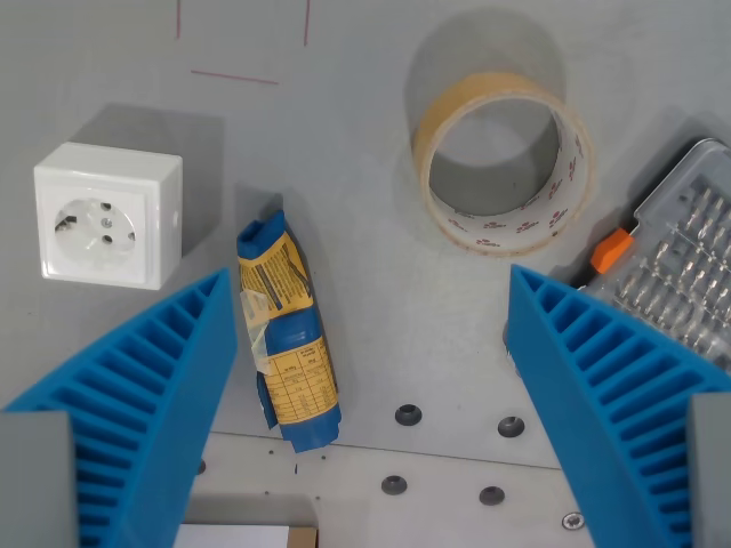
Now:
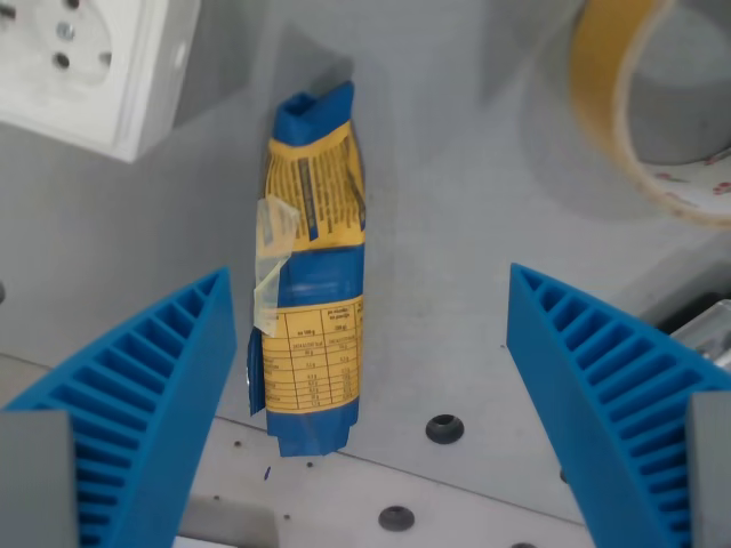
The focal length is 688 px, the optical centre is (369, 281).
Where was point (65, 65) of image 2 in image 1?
[110, 241]
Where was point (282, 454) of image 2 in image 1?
[296, 451]
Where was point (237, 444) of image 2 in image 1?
[270, 452]
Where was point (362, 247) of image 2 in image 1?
[314, 306]
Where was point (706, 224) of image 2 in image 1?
[504, 256]
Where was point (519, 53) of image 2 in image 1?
[381, 168]
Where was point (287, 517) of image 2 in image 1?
[318, 498]
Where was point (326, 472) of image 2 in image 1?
[335, 460]
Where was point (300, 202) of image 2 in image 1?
[265, 289]
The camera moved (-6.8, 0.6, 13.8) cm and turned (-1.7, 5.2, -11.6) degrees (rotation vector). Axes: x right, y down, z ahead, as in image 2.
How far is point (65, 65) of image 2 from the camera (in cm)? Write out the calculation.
Same point in image 1: (110, 241)
Lens distortion: small
Without the rotation = (110, 241) rotated by (1.7, -5.2, 11.6) degrees = (52, 159)
Disparity in y = 159 - 65 = 94 px
Pixels from centre = 159 - 281 = -122 px
Depth = (focal length * move down - pixels from centre * move ahead) / disparity = (688 * 0.6 - (-122) * 13.8) / 94 = (412.8 - (-1683.6)) / 94 = 2096.4 / 94 = 22.3 cm
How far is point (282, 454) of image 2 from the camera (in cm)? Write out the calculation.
Same point in image 1: (296, 451)
Lens distortion: small
Without the rotation = (296, 451) rotated by (1.7, -5.2, 11.6) degrees = (202, 408)
Disparity in x = 202 - 282 = -80 px
Pixels from centre = 202 - 369 = -167 px
Depth = (focal length * move right - pixels from centre * move ahead) / disparity = (688 * (-6.8) - (-167) * 13.8) / (-80) = (-4678.4 - (-2304.6)) / (-80) = -2373.8 / (-80) = 29.7 cm
